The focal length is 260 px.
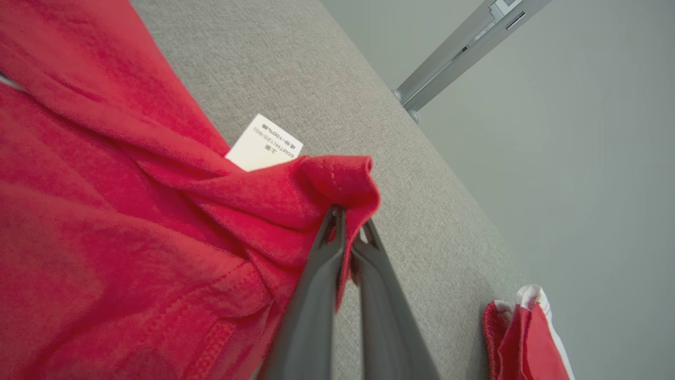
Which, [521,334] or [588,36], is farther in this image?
[588,36]

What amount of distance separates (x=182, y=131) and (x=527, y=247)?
74.2 cm

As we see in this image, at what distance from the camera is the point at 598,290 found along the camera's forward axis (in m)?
0.56

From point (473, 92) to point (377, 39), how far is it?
0.24m

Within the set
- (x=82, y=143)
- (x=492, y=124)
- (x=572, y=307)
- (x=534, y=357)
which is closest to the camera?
(x=82, y=143)

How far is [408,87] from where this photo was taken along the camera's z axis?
1.967 ft

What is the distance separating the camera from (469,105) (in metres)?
0.55

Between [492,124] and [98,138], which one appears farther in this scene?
[492,124]

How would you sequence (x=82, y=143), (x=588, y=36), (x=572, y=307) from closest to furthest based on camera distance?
1. (x=82, y=143)
2. (x=588, y=36)
3. (x=572, y=307)

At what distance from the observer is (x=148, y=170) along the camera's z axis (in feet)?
0.32

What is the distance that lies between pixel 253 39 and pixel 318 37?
0.09 metres

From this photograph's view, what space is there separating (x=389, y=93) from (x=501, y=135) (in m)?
0.36

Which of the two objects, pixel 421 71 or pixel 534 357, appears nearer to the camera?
pixel 534 357

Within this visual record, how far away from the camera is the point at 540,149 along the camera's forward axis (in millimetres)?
512

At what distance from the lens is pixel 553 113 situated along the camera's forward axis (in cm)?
47.6

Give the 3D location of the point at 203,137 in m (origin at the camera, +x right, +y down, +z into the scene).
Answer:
(-0.057, -0.022, 0.112)

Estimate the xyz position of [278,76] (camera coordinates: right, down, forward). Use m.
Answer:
(-0.042, -0.081, 0.189)

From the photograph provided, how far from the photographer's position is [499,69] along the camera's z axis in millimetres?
493

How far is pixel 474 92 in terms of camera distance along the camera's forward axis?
1.752 feet

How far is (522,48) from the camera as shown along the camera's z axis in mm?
460

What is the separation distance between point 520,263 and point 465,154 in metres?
0.34

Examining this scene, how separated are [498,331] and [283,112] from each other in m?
0.23

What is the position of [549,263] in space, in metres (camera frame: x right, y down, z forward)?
(0.504, 0.179, 0.598)
